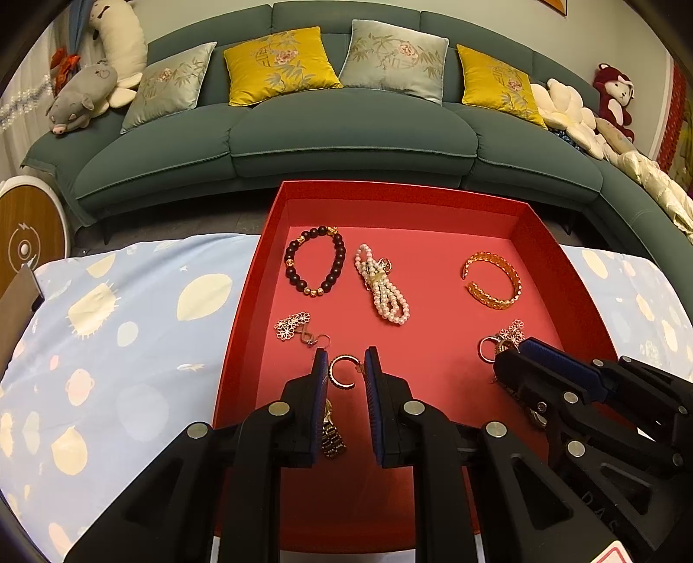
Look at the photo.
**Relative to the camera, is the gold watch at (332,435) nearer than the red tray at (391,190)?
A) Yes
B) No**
A

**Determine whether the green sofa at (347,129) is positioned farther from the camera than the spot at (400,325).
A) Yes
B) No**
A

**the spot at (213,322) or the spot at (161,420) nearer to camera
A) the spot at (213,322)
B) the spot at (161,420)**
B

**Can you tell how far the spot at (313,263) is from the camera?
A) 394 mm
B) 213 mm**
B

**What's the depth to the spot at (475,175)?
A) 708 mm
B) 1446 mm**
A

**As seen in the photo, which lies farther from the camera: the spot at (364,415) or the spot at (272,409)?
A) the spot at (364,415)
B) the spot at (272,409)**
A

